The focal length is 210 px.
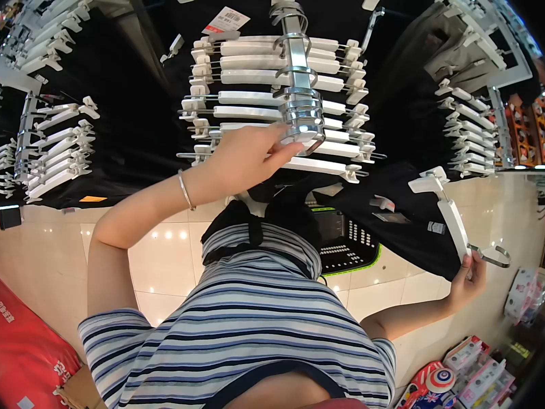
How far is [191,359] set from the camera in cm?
14.8

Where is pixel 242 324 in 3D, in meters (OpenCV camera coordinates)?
(-0.029, 0.125, 0.192)

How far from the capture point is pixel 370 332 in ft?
1.155

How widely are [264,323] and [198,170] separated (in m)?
0.183

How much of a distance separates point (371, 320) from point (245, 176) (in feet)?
1.357

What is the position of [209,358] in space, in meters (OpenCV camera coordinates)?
(-0.057, 0.145, 0.152)

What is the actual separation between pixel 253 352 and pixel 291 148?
0.231 metres

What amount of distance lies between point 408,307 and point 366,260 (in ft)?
2.680

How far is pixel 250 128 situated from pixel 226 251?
1.013ft

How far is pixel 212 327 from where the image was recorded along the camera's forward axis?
0.182 meters

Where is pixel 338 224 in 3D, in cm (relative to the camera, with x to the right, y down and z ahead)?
(48.4, 14.7, 148.9)

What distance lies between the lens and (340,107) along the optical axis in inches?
11.75

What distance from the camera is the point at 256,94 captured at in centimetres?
27.4

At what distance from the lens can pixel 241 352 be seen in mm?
163

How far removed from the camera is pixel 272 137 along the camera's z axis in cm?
22.1

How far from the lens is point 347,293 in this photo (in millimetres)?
1555

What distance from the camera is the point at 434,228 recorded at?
11.71 inches
